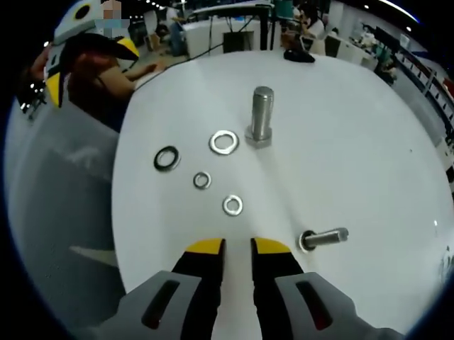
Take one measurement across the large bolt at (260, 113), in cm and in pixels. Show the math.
Actual size: about 1.9 cm
Opposite edges: (251, 112), (271, 116)
Size in pixels = sqrt((271 - 251)^2 + (116 - 112)^2) = 20 px
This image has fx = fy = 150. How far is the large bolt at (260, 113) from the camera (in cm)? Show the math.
Depth = focal length * actual size / size in pixels = 150 * 1.9 / 20 = 14.2 cm
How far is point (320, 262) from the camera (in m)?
0.105
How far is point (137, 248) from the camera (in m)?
0.120
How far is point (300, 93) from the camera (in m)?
0.226
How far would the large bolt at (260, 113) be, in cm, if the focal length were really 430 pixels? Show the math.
Depth = focal length * actual size / size in pixels = 430 * 1.9 / 20 = 40.9 cm
